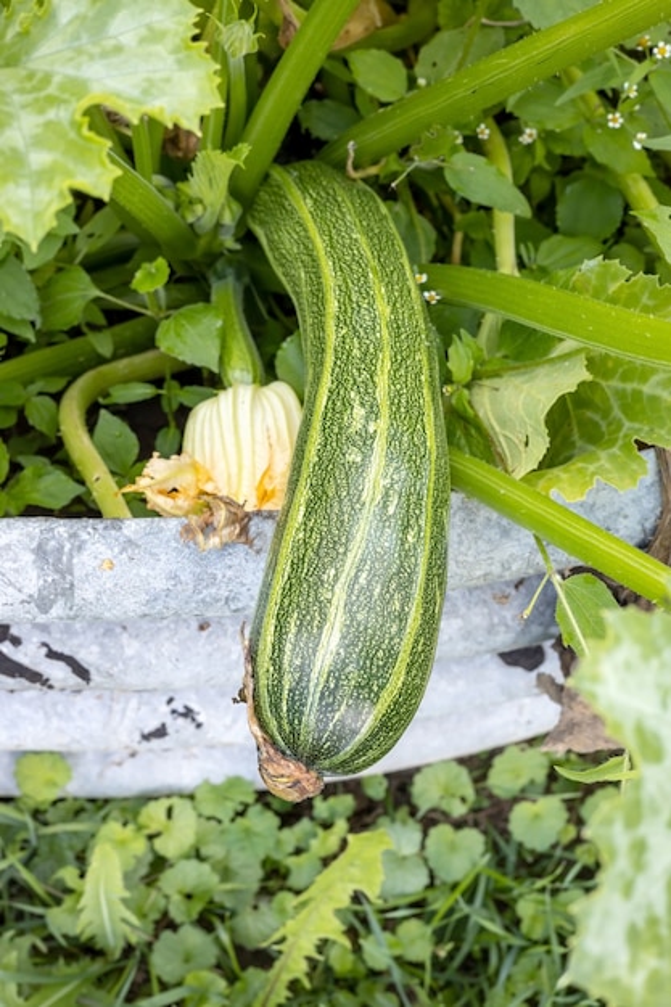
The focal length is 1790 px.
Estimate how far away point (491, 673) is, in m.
1.18
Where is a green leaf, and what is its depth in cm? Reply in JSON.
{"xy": [525, 407], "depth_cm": 98.0}
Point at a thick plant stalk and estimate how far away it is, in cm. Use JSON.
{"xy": [81, 430], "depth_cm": 105.4}
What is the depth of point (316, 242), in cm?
99.1
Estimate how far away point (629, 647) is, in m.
0.74
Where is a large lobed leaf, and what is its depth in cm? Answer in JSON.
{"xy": [325, 911], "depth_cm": 120.6}
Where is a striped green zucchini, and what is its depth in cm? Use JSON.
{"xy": [348, 491], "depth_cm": 91.9}
